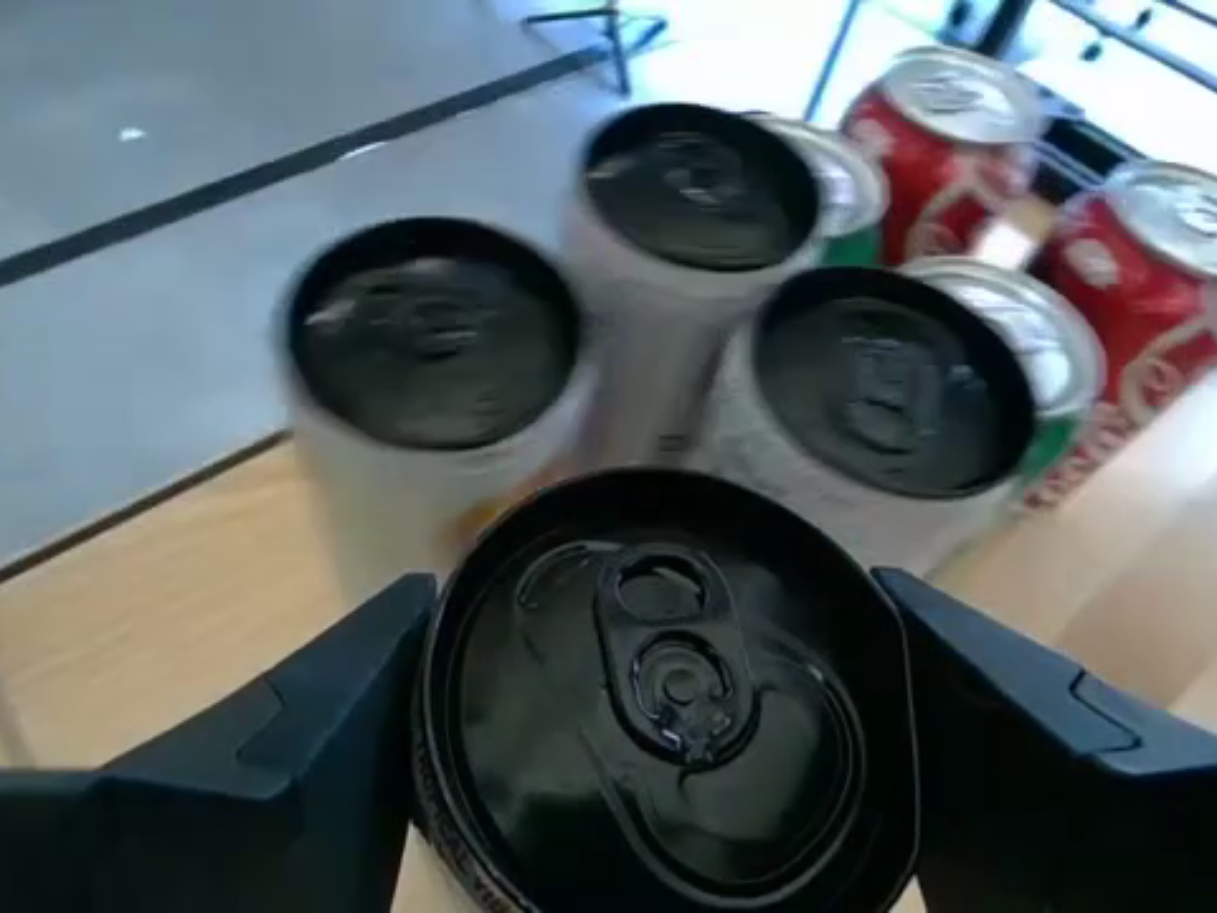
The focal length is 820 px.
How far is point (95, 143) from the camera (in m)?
1.695
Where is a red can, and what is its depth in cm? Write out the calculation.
Location: (946, 117)
Edges: (920, 50), (978, 231)
Apparent span = sqrt((978 - 920)^2 + (231 - 50)^2) = 190 px
Physical span ≈ 6.6 cm
Depth = focal length * physical span / apparent span = 820 * 6.6 / 190 = 28.5 cm
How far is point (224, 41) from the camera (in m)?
1.965
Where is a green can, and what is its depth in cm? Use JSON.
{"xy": [850, 176], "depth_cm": 23.6}
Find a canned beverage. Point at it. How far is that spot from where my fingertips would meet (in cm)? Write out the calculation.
Where the fingertips would meet: pixel (621, 609), depth ≈ 11.0 cm
Canned beverage: pixel (1165, 254), depth ≈ 23.2 cm
Ahead = object depth - fingertip depth = 23.2 - 11.0 = 12.2 cm
Right of the fingertips ≈ 16.7 cm
Down from the fingertips ≈ -7.9 cm
Total distance = sqrt(ahead^2 + right^2 + down^2) = sqrt(12.2^2 + 16.7^2 + (-7.9)^2) = 22.1 cm
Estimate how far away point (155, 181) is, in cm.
165.1
